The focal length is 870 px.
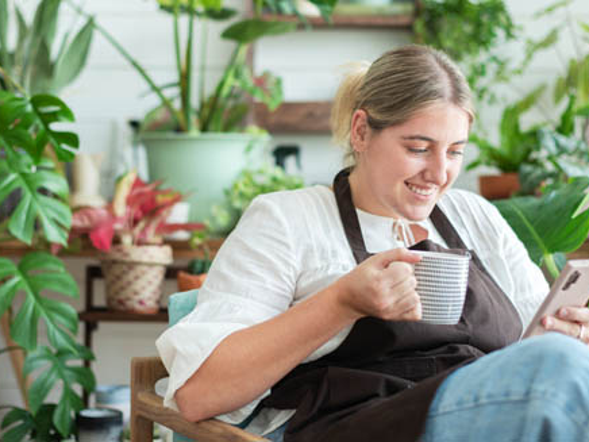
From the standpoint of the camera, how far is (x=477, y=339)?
1.42 m

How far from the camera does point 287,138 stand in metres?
2.99

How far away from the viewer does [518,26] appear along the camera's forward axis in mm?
2895

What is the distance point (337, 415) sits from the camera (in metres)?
1.24

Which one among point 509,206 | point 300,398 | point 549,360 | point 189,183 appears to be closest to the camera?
point 549,360

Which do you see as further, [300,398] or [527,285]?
[527,285]

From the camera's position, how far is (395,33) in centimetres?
294

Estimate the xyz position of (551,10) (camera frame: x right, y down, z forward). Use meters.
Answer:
(0.83, -0.68, 2.80)

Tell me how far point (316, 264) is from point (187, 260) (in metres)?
1.55

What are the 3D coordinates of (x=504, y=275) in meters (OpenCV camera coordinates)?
(0.38, 0.10, 1.58)

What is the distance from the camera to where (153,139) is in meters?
2.62

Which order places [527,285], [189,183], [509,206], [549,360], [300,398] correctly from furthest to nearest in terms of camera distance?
[189,183]
[509,206]
[527,285]
[300,398]
[549,360]

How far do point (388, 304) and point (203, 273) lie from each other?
1285 millimetres

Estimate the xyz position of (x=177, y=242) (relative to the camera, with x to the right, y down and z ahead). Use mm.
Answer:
(-344, 64, 2557)

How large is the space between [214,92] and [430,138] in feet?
4.85

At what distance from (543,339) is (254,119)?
200cm

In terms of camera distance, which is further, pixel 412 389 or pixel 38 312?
pixel 38 312

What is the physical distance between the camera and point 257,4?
109 inches

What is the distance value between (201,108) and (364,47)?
63 centimetres

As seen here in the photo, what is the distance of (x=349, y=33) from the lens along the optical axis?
2.94m

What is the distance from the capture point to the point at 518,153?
2.63 metres

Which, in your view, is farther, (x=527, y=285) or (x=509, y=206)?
(x=509, y=206)

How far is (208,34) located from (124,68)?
12.2 inches
